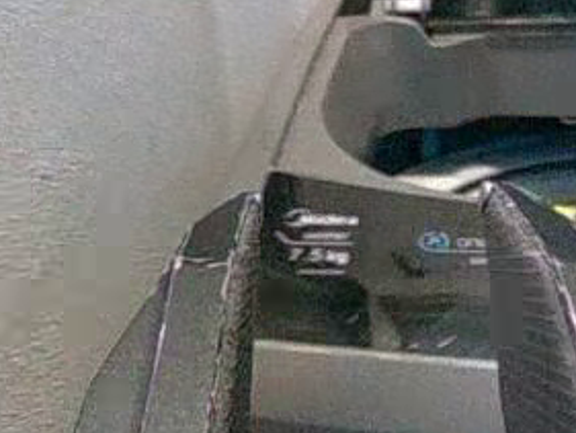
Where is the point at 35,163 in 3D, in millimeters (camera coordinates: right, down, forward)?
(-148, -31, 484)

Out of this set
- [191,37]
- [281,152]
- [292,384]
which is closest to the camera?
[292,384]

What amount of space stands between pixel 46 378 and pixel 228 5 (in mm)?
433

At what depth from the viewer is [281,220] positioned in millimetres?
373

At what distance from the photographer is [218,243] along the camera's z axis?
9.2 centimetres

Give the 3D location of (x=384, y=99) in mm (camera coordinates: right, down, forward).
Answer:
(68, -83, 584)

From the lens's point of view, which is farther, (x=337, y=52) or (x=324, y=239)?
(x=337, y=52)

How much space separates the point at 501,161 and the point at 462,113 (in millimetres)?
56

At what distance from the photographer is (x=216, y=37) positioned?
0.801 metres

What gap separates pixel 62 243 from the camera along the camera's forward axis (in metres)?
0.517

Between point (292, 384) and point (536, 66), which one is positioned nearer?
point (292, 384)

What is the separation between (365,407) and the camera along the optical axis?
29.0 cm

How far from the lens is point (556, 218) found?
0.098 m

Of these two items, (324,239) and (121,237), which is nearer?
(324,239)

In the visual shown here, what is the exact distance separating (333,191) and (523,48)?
27.3cm

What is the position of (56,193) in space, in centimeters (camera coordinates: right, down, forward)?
(-14.1, -1.4, 50.7)

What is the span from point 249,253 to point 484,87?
21.16 inches

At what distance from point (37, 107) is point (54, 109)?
0.020 metres

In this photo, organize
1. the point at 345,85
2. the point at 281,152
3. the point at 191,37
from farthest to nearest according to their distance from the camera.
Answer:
the point at 191,37, the point at 345,85, the point at 281,152

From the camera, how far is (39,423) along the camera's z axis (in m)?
0.497

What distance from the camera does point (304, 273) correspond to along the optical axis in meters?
0.341

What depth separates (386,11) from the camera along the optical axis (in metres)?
0.598

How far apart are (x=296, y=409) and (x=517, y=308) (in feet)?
0.689
